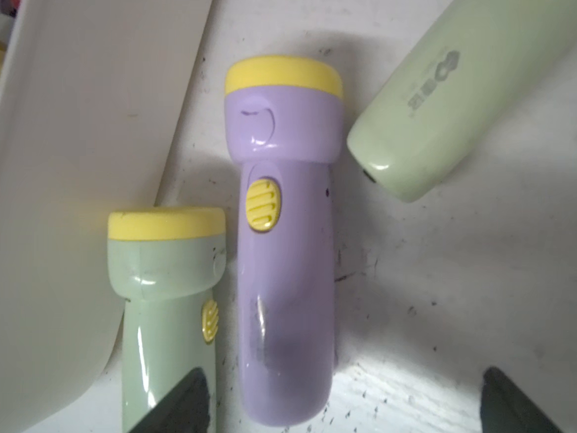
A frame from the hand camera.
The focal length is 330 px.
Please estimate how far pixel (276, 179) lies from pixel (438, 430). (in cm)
11
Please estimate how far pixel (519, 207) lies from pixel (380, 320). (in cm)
7
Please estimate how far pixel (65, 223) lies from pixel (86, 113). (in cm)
4
